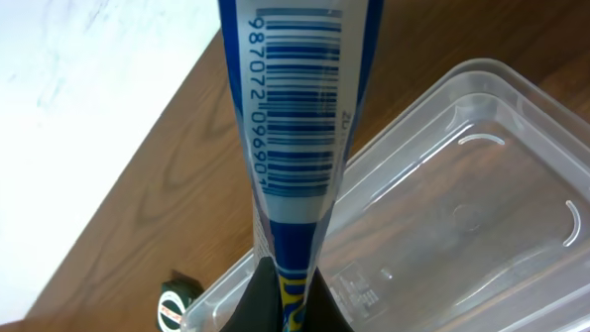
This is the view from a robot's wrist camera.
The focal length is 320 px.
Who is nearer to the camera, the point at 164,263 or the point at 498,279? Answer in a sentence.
Of the point at 164,263 and the point at 498,279, the shallower in depth is the point at 498,279.
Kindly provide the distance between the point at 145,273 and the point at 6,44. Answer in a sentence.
As the crow flies, the point at 145,273 to the point at 6,44 is 33.7 cm.
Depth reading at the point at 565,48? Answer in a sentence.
Seen from the camera, the point at 565,48 lies at a depth of 23.5 cm.
